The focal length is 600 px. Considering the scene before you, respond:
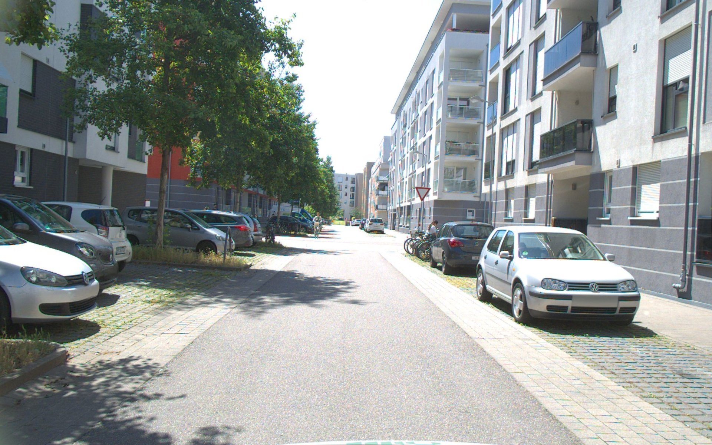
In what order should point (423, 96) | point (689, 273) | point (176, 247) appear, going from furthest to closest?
point (423, 96)
point (176, 247)
point (689, 273)

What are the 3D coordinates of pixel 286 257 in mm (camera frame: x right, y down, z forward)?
(-2701, 1347, 21610)

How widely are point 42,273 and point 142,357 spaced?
1.72 metres

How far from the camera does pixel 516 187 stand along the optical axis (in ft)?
85.9

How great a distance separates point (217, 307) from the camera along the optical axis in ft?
32.8

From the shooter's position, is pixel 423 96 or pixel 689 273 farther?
pixel 423 96

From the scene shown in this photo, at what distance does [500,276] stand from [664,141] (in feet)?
21.7

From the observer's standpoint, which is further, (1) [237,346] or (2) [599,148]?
(2) [599,148]

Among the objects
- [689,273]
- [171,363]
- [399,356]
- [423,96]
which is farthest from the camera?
[423,96]

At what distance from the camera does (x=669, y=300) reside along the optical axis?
11939mm

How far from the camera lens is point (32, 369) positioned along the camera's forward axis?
5.36 m

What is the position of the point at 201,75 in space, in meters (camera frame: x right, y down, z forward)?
(-4.81, -4.11, 17.97)

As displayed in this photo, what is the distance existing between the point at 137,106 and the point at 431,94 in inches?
1539

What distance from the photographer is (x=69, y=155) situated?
22.7 m

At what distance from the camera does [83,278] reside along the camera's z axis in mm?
7361

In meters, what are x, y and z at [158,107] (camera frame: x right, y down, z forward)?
(-5.44, -2.84, 16.00)

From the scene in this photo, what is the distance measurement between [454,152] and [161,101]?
34280 mm

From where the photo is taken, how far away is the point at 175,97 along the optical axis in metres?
17.8

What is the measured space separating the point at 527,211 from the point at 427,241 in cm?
524

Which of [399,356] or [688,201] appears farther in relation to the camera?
[688,201]

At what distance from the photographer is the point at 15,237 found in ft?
26.0

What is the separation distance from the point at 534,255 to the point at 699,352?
399cm

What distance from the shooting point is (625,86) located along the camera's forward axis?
16.4m
